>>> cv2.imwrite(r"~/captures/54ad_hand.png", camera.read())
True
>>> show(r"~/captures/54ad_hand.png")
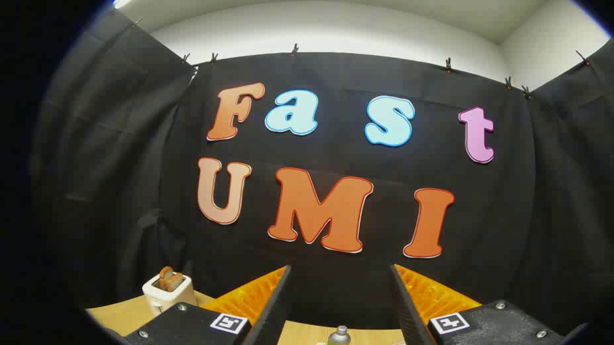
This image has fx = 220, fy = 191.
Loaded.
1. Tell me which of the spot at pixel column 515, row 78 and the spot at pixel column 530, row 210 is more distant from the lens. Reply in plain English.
The spot at pixel column 515, row 78, I'd say.
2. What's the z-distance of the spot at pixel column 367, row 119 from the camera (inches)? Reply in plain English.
Close to 30.3 in.
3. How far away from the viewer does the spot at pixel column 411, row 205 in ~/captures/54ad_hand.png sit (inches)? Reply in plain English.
It's about 26.9 in away.
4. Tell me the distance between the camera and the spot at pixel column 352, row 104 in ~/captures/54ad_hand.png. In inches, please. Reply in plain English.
I'd estimate 31.3 in.
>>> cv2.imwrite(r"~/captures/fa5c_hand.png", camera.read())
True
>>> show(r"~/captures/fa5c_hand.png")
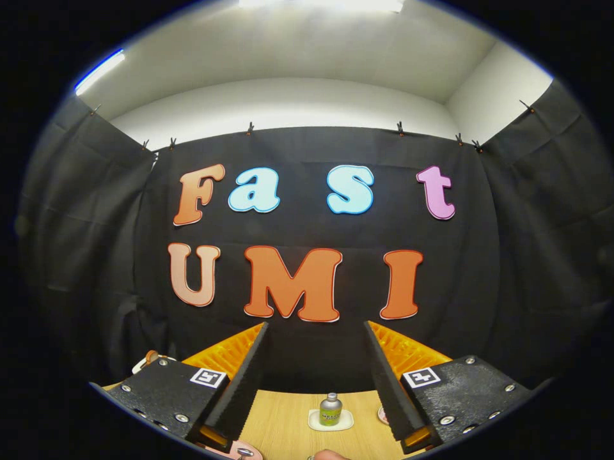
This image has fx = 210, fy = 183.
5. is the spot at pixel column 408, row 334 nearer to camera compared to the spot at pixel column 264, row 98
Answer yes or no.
yes
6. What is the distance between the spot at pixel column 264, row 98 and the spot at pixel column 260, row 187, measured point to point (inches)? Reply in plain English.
The distance is about 35.4 in.
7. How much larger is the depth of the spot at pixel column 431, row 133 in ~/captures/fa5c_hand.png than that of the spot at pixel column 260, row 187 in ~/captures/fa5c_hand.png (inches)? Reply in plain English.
Just about 8.8 in.
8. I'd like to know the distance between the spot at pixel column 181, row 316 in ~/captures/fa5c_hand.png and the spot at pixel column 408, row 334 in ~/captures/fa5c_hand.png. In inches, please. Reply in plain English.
roughly 38.4 in
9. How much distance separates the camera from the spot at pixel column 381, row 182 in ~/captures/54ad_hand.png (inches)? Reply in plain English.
Roughly 28.4 in.
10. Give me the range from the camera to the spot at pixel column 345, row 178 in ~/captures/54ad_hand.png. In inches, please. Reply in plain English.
29.6 in, roughly.
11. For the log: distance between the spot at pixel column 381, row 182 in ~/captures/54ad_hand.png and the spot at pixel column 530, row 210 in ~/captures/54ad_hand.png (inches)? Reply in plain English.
Around 27.8 in.
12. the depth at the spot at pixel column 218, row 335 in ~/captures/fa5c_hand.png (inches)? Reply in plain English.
I'd say 28.4 in.
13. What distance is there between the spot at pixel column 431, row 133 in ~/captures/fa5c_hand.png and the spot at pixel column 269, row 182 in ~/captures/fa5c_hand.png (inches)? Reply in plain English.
I get 43.4 in.
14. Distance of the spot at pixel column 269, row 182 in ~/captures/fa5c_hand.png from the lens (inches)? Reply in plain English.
Around 32.5 in.
